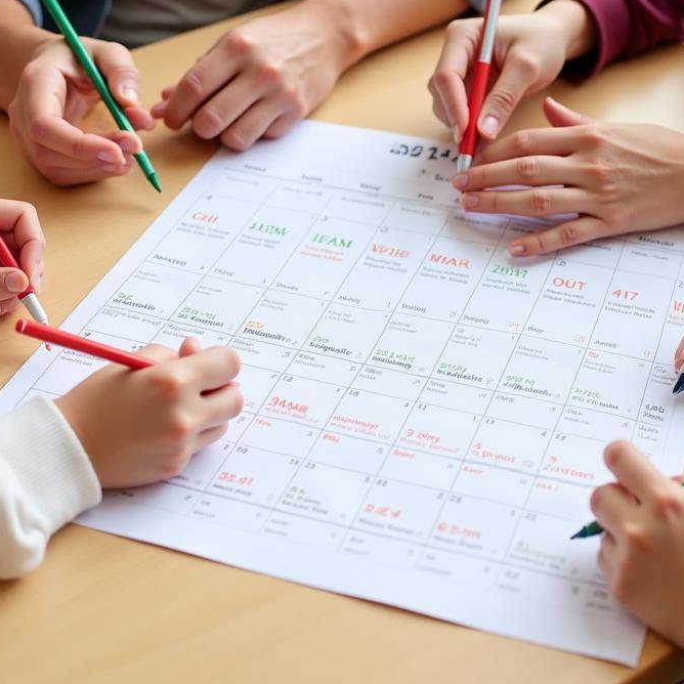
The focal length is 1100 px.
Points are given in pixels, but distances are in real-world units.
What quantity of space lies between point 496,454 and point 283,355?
0.16 metres

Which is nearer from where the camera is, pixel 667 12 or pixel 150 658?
pixel 150 658

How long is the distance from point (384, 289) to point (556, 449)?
7.3 inches

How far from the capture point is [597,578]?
0.58 m

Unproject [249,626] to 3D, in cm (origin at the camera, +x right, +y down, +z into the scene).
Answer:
(-5, 14, 57)

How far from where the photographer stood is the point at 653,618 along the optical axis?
0.56 metres

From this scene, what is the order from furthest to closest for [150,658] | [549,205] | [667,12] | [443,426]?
[667,12] → [549,205] → [443,426] → [150,658]

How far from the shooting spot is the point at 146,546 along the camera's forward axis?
615 mm

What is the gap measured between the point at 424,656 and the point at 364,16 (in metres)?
0.65

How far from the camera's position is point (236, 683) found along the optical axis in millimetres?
547

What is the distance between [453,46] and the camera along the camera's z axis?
0.94 metres

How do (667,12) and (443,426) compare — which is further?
(667,12)

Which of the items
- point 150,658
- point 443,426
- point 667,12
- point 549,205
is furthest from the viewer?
point 667,12

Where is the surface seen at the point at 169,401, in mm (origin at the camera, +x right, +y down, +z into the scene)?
(-100, 34, 640)

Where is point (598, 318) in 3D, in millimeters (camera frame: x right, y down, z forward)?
(174, -16, 741)

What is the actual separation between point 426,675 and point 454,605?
41mm

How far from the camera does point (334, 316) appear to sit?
75 centimetres

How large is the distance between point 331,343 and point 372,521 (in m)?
0.15

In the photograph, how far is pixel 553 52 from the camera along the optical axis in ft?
3.09

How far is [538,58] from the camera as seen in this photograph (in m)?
0.93

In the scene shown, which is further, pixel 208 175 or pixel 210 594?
pixel 208 175

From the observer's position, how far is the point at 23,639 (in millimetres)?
572

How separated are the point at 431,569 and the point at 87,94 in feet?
1.89
